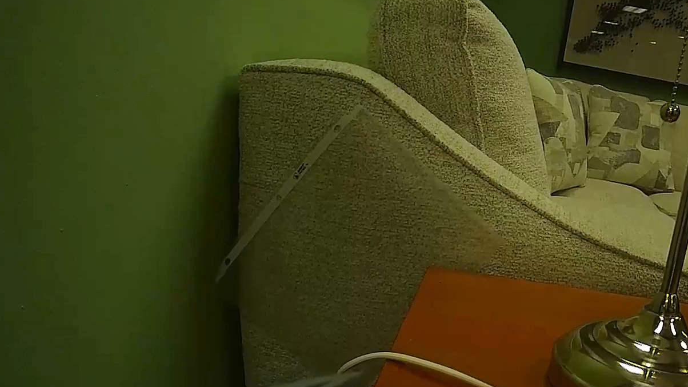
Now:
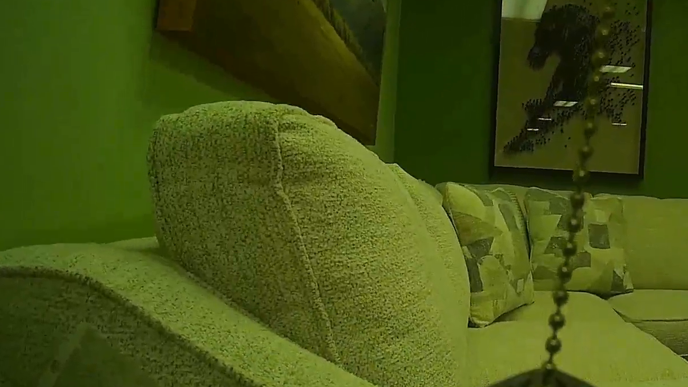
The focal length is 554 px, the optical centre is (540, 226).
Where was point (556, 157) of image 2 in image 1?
[621, 60]
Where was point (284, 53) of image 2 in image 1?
out of view
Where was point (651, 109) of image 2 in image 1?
out of view
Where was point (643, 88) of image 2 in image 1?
out of view
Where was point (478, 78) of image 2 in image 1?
out of view
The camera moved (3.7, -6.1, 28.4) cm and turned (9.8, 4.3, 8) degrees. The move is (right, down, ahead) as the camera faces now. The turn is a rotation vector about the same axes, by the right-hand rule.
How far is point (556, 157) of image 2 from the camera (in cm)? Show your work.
Same point in image 1: (621, 60)
Lens distortion: small
Corrected for the turn = (621, 60) rotated by (-9.8, -4.3, -8) degrees = (560, 153)
Shift in x = 560 − 556 = 4 px, too small to triangulate
Depth ≈ 272.4 cm
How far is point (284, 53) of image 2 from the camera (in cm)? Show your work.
Same point in image 1: out of view, so can't triangulate
Depth ≈ 100.8 cm
